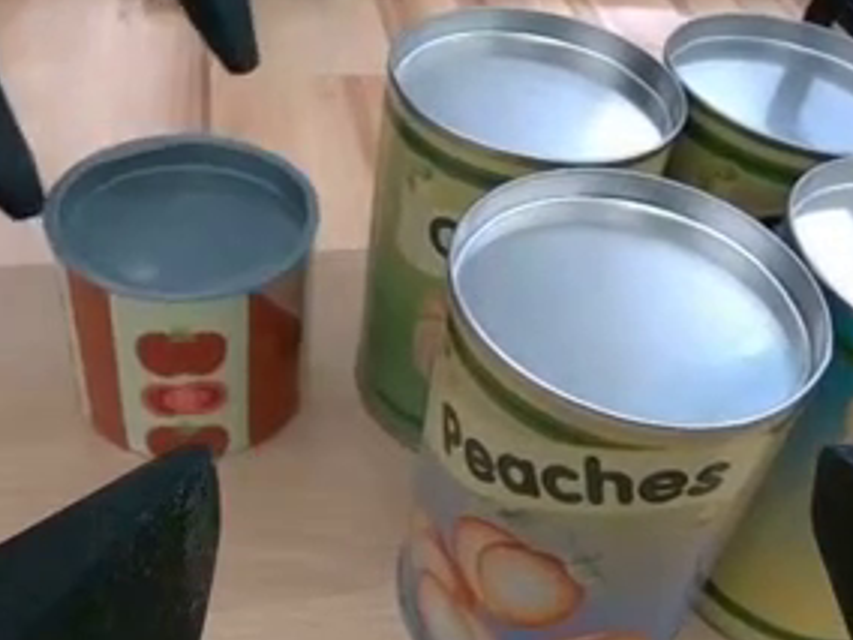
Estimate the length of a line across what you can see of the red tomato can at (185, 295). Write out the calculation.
Real span: about 5.4 cm
Edges: (70, 295), (307, 295)
Apparent span = 307 - 70 = 237 px
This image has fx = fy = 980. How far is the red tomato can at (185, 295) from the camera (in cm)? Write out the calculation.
Depth = focal length * real span / apparent span = 980 * 5.4 / 237 = 22.3 cm
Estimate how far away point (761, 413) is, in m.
0.15
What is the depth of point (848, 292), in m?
0.18
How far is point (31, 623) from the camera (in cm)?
6.7
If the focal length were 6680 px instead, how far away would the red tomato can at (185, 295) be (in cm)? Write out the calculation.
Depth = focal length * real span / apparent span = 6680 * 5.4 / 237 = 152.2 cm
